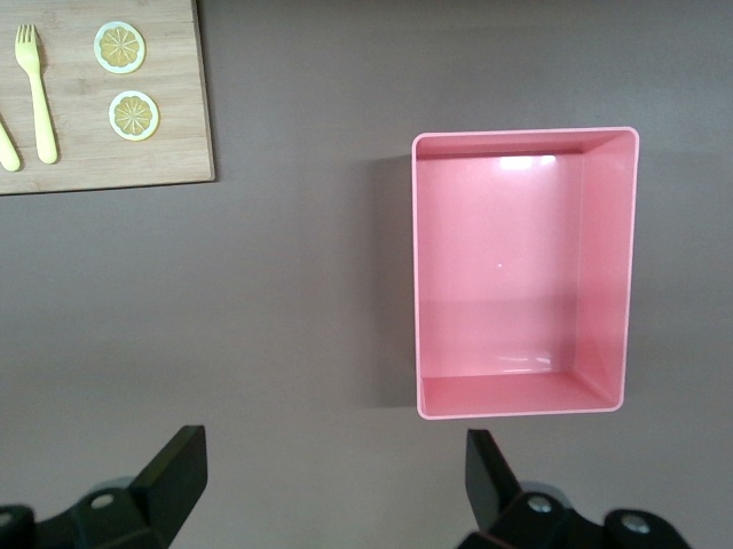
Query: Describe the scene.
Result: An empty pink rectangular bin sits on a plain grey surface. At the top left is part of a light wooden board with a pale yellow fork, part of another pale yellow utensil and two lemon slices on it. Two black gripper fingers reach in from the bottom edge.
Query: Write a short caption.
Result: Empty pink bin beside a wooden board
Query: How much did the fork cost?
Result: Can't tell from the photo.
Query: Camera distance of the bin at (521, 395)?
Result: 55.2 cm
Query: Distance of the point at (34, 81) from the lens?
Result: 53.0 cm
